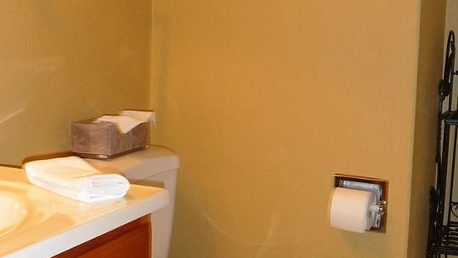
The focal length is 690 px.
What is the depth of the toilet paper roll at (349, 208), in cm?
195.6
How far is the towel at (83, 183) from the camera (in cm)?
132.9
